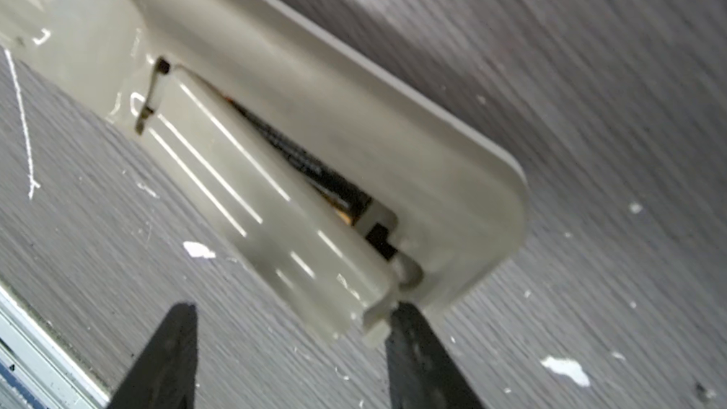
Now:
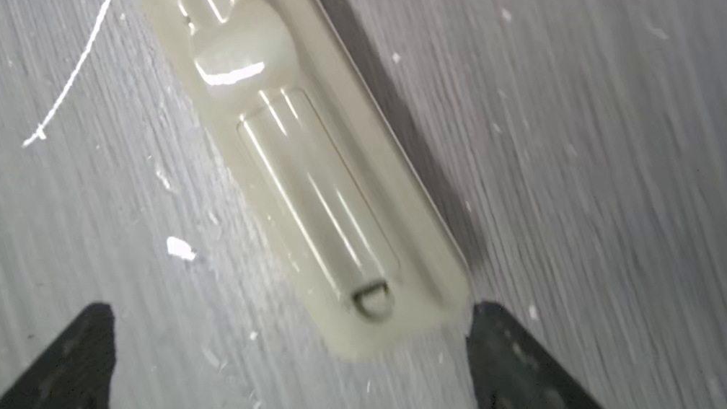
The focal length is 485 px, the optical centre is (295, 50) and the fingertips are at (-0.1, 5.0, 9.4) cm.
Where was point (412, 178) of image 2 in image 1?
[377, 87]
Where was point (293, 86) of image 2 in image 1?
[163, 62]
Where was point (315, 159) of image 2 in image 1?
[231, 142]
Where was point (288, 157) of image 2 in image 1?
[206, 148]
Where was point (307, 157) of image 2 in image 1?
[225, 140]
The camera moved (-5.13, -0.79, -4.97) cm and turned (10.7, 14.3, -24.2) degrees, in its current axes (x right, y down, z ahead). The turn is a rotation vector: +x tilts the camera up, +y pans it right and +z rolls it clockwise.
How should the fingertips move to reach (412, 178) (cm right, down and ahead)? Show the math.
Match in image 1: (377, 87)
Lens distortion: small
Corrected for the turn = (377, 87) rotated by (-10.7, -14.3, 24.2) degrees = (217, 184)
Disparity in x = 217 - 412 = -195 px
Pixels from centre = 217 - 295 = -78 px
Depth = (focal length * move right - pixels from centre * move ahead) / disparity = (485 * (-5.13) - (-78) * (-4.97)) / (-195) = (-2488.05 - 387.66) / (-195) = -2875.71 / (-195) = 14.7 cm
Right of the camera ~ 3.6 cm
Down from the camera ~ 3.7 cm
From the fingertips = (right, down, depth) - fingertips = (3.6, 3.7, 14.7) - (-0.1, 5.0, 9.4) = (3.7, -1.3, 5.3) cm
Between the fingers? no
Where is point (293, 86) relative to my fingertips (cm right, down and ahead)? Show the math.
Match in image 1: (163, 62)
Lens distortion: small
Corrected for the turn = (163, 62) rotated by (-10.7, -14.3, 24.2) degrees = (9, 68)
Disparity in x = 9 - 293 = -284 px
Pixels from centre = 9 - 295 = -286 px
Depth = (focal length * move right - pixels from centre * move ahead) / disparity = (485 * (-5.13) - (-286) * (-4.97)) / (-284) = (-2488.05 - 1421.42) / (-284) = -3909.47 / (-284) = 13.8 cm
Right of the camera = (x - centre x) * depth / focal length = (293 - 295) * 13.8 / 485 = -0.1 cm
Down from the camera = (y - centre y) * depth / focal length = (86 - 50) * 13.8 / 485 = 1.0 cm
From the fingertips = (right, down, depth) - fingertips = (-0.1, 1.0, 13.8) - (-0.1, 5.0, 9.4) = (0.0, -4.0, 4.4) cm
Between the fingers? no
